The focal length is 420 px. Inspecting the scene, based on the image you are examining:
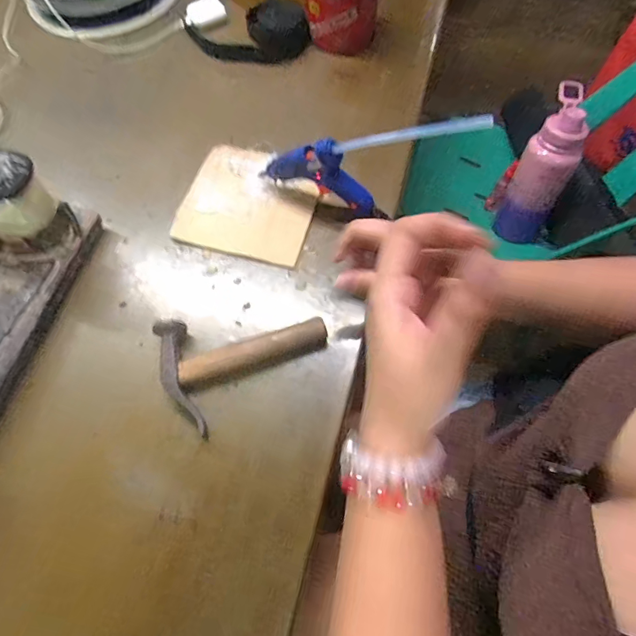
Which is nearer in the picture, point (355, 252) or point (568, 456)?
point (568, 456)

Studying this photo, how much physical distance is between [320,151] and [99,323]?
0.30m

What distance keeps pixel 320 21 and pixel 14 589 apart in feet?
2.53

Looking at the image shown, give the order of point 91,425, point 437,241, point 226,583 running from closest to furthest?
point 437,241
point 226,583
point 91,425

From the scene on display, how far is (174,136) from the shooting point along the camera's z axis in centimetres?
77.4

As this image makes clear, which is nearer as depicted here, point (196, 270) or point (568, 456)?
point (568, 456)

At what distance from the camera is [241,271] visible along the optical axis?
49.6 centimetres

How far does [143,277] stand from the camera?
49.3 cm

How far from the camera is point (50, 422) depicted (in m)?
0.42

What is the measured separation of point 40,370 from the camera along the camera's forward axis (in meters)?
0.44

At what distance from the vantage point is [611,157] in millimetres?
1485

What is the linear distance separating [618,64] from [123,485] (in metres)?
1.77

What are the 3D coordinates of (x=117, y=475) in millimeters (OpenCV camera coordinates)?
(-191, 149, 403)

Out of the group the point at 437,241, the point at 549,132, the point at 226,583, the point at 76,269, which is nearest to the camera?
the point at 437,241

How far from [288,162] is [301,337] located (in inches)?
8.13

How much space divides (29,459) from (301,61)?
0.66 meters

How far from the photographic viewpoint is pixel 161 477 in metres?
0.41

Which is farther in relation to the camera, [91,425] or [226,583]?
[91,425]

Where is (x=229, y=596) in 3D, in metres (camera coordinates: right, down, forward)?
(-0.076, 0.241, 0.367)

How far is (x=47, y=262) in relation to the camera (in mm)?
469

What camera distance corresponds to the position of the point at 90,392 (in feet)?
1.42

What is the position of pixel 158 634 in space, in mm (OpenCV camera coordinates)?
(-134, 265, 356)

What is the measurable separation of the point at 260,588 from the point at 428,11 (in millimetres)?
911
